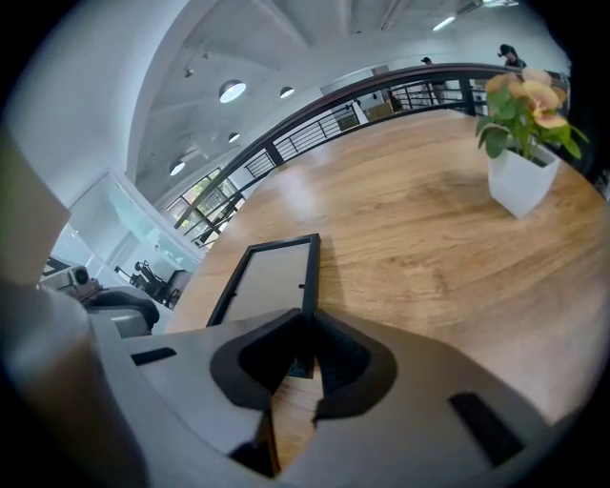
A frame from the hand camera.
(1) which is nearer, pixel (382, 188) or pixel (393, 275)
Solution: pixel (393, 275)
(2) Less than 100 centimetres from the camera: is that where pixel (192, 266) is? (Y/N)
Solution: N
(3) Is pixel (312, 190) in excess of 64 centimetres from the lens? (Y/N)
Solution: N
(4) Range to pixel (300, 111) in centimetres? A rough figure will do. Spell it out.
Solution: sixty-seven centimetres
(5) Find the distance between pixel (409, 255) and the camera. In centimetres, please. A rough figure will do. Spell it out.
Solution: twelve centimetres
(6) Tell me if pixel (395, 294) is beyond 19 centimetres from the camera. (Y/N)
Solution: N
